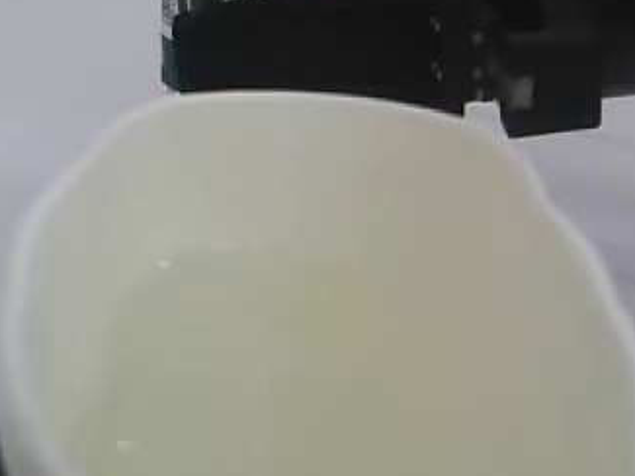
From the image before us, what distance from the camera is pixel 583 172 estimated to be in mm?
402

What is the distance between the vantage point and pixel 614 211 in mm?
377

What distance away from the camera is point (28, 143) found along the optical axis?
14.55 inches

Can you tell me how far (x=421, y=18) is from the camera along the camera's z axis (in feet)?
0.73

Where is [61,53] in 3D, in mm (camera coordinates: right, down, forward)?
(-120, -87, 444)

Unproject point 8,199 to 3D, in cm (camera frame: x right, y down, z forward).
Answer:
(-10.9, -1.3, 33.4)

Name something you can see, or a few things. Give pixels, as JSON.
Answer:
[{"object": "small cream-tinted paper cup", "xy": [331, 400]}]

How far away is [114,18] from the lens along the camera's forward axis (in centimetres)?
48.6

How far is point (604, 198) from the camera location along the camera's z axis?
0.39 m

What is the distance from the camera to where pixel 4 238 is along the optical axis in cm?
31.5

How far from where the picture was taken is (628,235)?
0.36m
